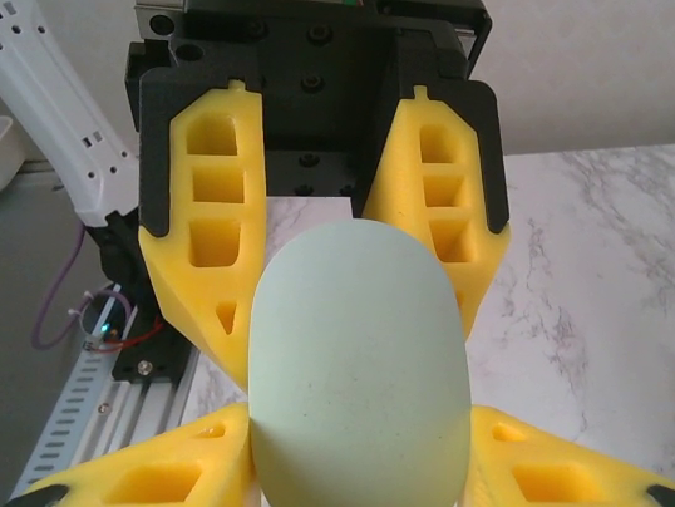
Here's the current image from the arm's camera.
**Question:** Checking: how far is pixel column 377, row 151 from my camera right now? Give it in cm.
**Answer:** Roughly 14.4 cm.

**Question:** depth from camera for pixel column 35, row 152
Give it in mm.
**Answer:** It's 808 mm away.

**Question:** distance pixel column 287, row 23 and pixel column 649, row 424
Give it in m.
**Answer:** ~0.438 m

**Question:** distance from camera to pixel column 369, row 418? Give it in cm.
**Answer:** I'd estimate 8.3 cm.

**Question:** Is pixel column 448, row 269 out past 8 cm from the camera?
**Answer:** yes

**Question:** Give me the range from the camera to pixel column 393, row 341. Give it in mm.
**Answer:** It's roughly 88 mm from the lens.

